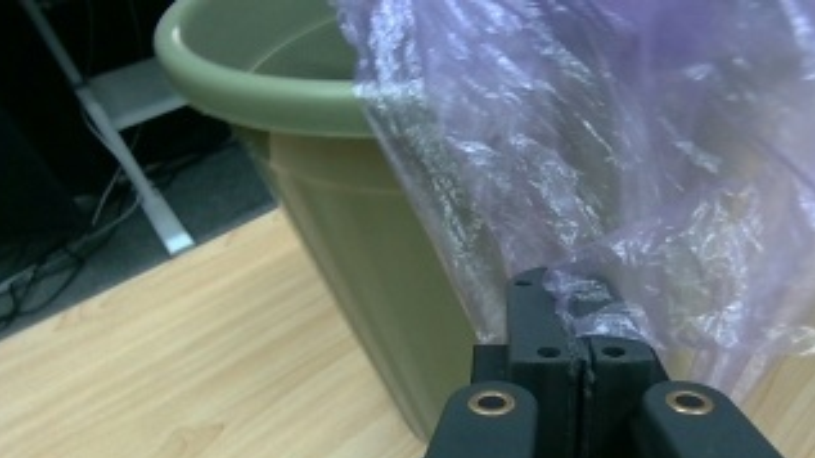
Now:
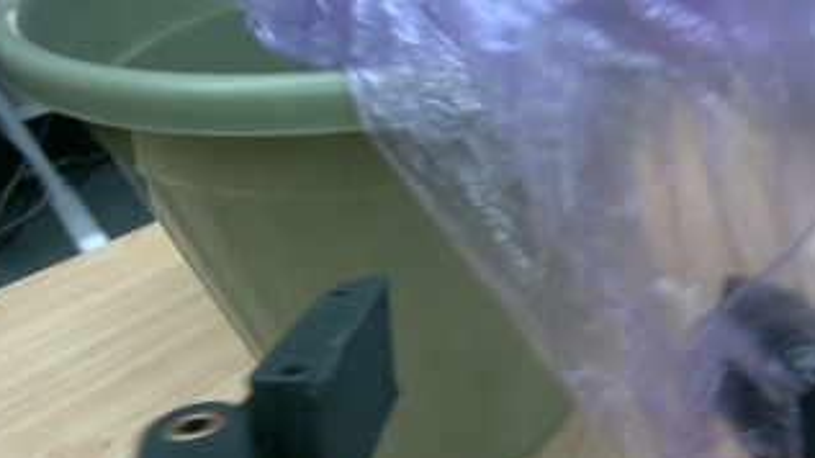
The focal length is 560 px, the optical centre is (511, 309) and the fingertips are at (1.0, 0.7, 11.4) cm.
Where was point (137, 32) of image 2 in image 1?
[266, 41]
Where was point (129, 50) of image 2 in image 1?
[261, 58]
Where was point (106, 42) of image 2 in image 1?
[244, 51]
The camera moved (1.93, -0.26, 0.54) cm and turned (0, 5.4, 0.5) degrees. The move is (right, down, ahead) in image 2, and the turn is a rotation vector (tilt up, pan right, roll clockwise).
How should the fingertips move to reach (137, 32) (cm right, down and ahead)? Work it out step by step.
Match in image 1: (266, 41)
Lens distortion: small
Without the rotation = (266, 41) rotated by (0, -5.4, -0.5) degrees = (198, 31)
Parallax in x = 198 - 137 = 61 px
Pixels from centre = 198 - 511 = -313 px
Depth = (focal length · move right - pixels from centre · move ahead) / parallax = (560 · 1.93 - (-313) · 0.54) / 61 = (1080.8 - (-169.02)) / 61 = 1249.82 / 61 = 20.5 cm
Right of the camera ≈ -13.9 cm
Down from the camera ≈ -10.3 cm
From the fingertips = (right, down, depth) - fingertips = (-13.9, -10.3, 20.5) - (1.0, 0.7, 11.4) = (-14.9, -11.0, 9.1) cm
Is that point where the fingertips would close? no
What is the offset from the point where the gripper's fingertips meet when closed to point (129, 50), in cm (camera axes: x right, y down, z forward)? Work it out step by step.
Match in image 1: (261, 58)
Lens distortion: small
Without the rotation = (261, 58) rotated by (0, -5.4, -0.5) degrees = (192, 48)
Parallax in x = 192 - 129 = 63 px
Pixels from centre = 192 - 511 = -319 px
Depth = (focal length · move right - pixels from centre · move ahead) / parallax = (560 · 1.93 - (-319) · 0.54) / 63 = (1080.8 - (-172.26)) / 63 = 1253.06 / 63 = 19.9 cm
Right of the camera ≈ -13.8 cm
Down from the camera ≈ -9.3 cm
From the fingertips = (right, down, depth) - fingertips = (-13.8, -9.3, 19.9) - (1.0, 0.7, 11.4) = (-14.8, -10.0, 8.5) cm
Is that point where the fingertips would close? no
